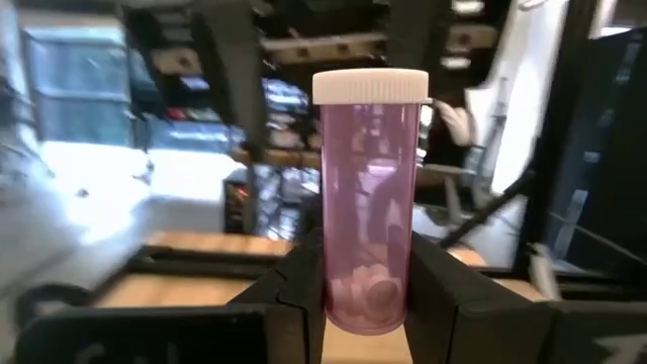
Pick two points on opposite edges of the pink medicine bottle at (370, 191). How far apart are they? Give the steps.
Physical size ~ 6.6 cm
Edges: (370, 69), (370, 335)
Apparent size = 335 - 69 = 266 px
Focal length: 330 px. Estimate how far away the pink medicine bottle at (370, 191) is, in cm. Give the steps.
Depth = focal length * physical size / apparent size = 330 * 6.6 / 266 = 8.2 cm
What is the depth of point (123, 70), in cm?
394.9
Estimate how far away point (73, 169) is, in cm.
386.1
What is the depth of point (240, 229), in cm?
245.6
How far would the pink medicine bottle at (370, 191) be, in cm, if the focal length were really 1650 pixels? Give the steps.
Depth = focal length * physical size / apparent size = 1650 * 6.6 / 266 = 40.9 cm
